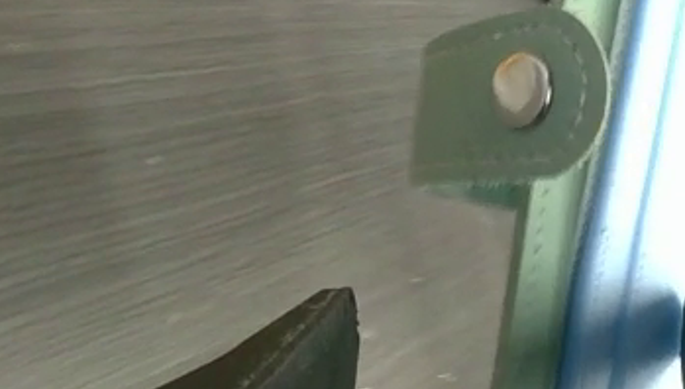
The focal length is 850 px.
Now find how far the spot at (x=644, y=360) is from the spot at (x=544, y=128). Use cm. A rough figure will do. 5 centimeters.
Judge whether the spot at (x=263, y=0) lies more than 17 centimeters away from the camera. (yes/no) Yes.
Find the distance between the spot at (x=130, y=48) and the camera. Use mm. 307 millimeters.
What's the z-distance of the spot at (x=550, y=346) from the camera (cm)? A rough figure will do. 13 centimeters.
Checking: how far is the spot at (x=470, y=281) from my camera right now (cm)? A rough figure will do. 44 centimeters.
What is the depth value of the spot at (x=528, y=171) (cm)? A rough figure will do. 12 centimeters.
